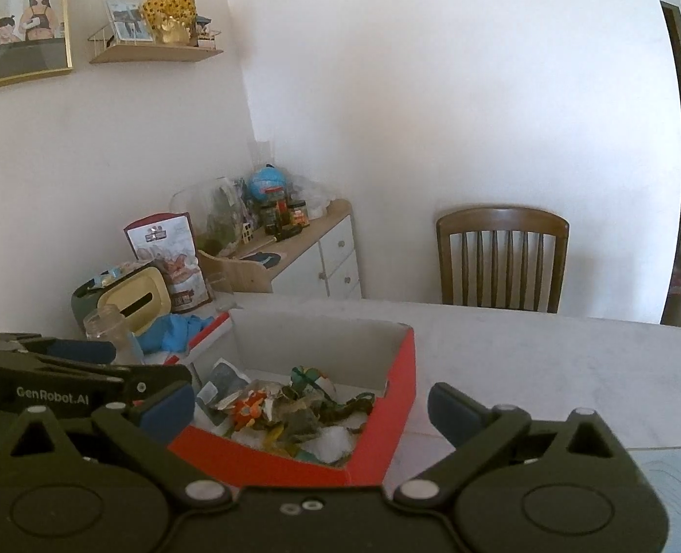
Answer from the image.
* **depth of the box @ x=399, y=383:** 36.5 cm
* **distance camera to the surface at x=425, y=373:** 49.2 cm
* **foreground pick, the surface at x=500, y=236 vs the surface at x=47, y=429:** the surface at x=47, y=429
* **camera range to the surface at x=291, y=147:** 130.9 cm
* **the surface at x=449, y=7 depth from viewpoint:** 90.2 cm
* **the surface at x=363, y=271 distance to camera:** 142.7 cm
* **depth to the surface at x=582, y=427:** 7.3 cm
